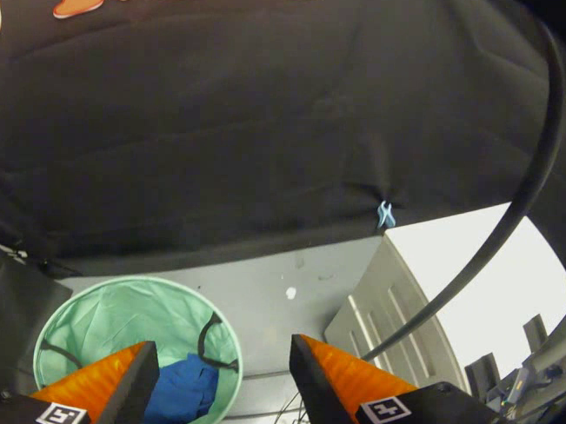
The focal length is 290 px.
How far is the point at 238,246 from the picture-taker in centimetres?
110.9

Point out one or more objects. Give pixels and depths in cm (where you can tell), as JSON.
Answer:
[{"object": "dark curved rail", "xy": [519, 198]}, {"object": "hamper", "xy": [118, 314], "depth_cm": 49.8}]

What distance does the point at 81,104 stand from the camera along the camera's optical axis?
1.700ft

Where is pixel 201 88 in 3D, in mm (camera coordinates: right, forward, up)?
(-193, 640, 372)

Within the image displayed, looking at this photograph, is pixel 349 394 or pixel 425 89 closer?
pixel 349 394

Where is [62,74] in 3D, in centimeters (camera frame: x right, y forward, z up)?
(-49.5, 43.3, 40.3)

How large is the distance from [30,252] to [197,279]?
708 mm

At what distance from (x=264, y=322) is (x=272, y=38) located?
1008mm

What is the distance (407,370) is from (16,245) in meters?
1.26

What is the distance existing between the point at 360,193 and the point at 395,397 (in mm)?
1131

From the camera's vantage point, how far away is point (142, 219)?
2.798 ft

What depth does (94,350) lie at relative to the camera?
0.44m

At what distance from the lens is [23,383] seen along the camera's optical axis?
0.47m

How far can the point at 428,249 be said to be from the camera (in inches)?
17.76

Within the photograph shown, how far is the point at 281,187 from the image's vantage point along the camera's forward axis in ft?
3.23

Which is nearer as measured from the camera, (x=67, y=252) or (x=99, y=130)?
(x=99, y=130)

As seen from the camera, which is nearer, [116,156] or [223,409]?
[223,409]

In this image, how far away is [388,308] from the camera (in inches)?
18.94
